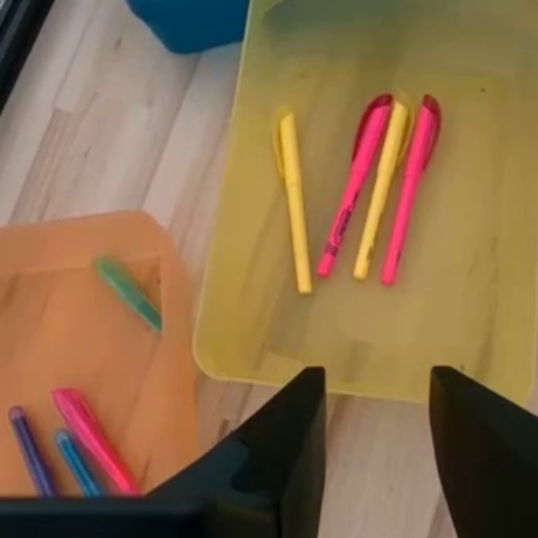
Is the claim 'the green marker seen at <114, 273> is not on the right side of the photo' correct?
yes
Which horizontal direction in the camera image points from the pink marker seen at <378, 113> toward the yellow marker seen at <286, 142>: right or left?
left
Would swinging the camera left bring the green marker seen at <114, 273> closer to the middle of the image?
yes
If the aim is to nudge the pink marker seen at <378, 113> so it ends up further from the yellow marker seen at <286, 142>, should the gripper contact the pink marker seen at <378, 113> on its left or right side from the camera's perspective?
left
